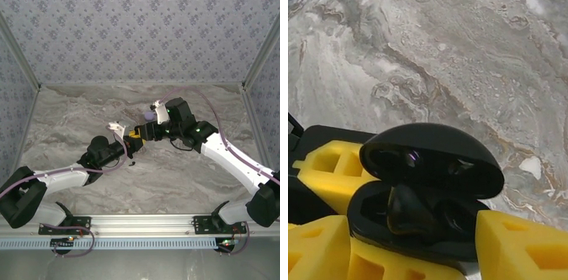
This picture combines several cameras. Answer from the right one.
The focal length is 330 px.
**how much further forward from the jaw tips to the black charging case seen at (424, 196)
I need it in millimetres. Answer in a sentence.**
I'd say 15 mm.

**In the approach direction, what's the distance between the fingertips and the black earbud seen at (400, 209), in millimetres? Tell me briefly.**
About 7 mm, forward only.

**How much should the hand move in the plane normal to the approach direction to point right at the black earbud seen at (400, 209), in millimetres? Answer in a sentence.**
The move is 4 mm to the left and 0 mm up.

